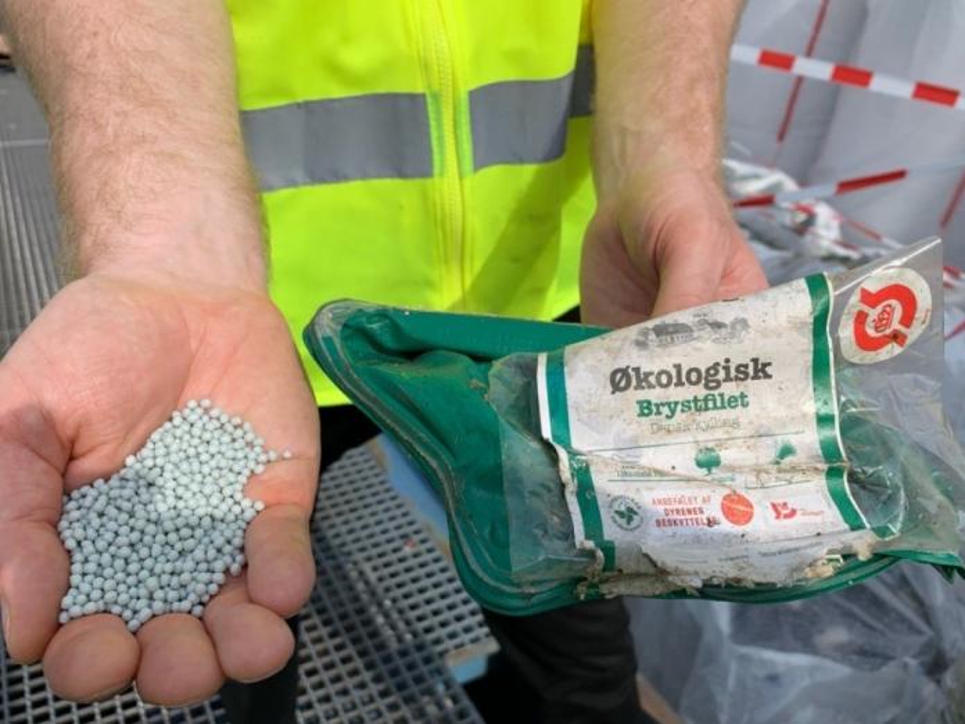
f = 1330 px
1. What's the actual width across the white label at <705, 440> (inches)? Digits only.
4.9
